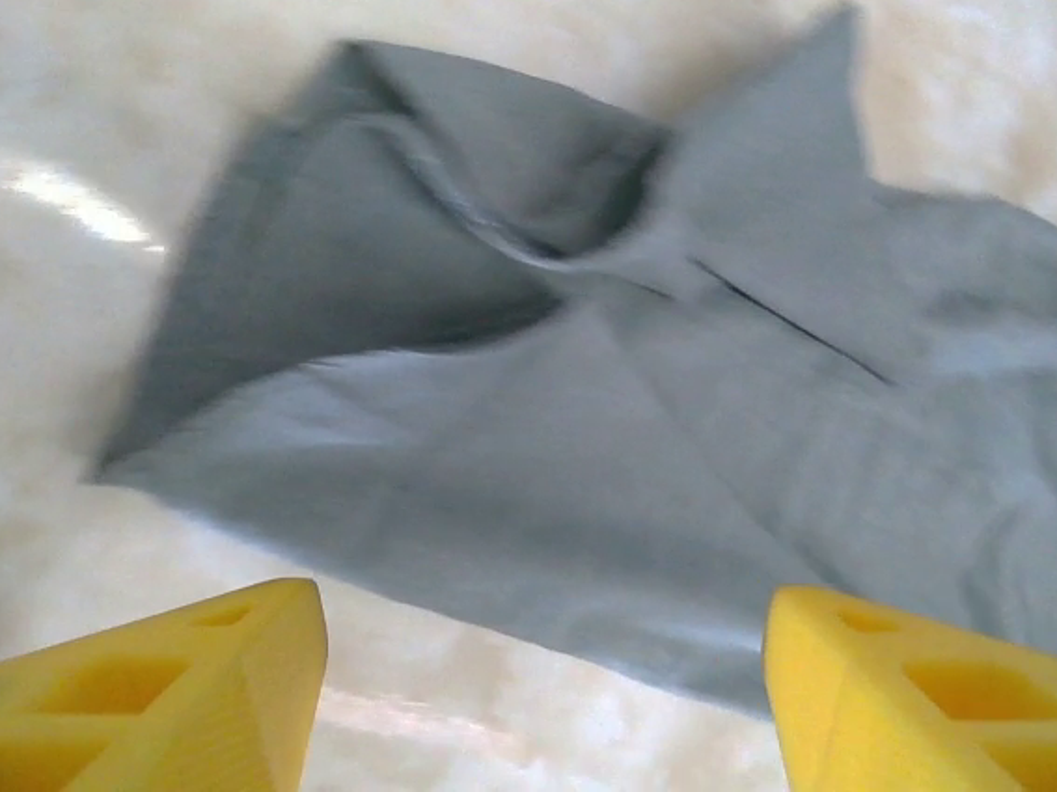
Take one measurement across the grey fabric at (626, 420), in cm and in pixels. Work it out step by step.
Actual span ~ 20.8 cm
Edge pixels: (606, 107), (643, 678)
Span in pixels = sqrt((643 - 606)**2 + (678 - 107)**2) = 572 px
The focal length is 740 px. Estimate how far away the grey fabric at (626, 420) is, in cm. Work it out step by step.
Depth = focal length * actual span / span in pixels = 740 * 20.8 / 572 = 26.9 cm
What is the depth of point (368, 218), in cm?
21.2
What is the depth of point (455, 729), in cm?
25.0
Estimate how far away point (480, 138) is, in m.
0.221
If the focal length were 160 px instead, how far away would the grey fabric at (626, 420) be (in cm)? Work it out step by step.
Depth = focal length * actual span / span in pixels = 160 * 20.8 / 572 = 5.8 cm
